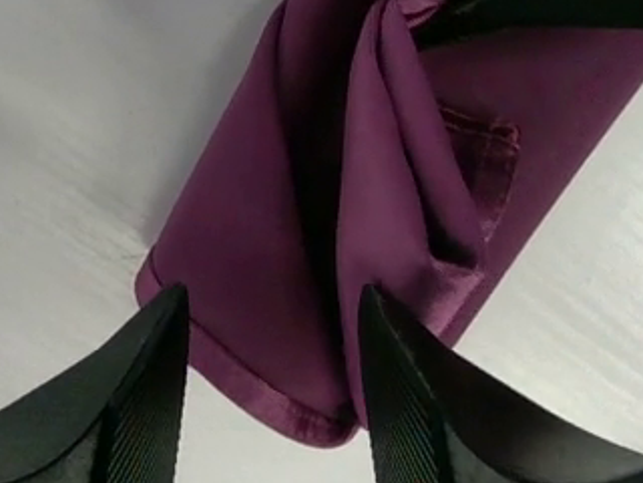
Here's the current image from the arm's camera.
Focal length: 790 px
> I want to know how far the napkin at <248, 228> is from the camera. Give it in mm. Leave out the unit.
168
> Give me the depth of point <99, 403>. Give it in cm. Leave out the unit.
8.9
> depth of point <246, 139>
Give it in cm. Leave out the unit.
16.3
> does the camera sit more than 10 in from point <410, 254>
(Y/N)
N.
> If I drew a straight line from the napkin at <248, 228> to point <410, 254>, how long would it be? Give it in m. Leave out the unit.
0.042
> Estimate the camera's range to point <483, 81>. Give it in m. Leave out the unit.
0.161
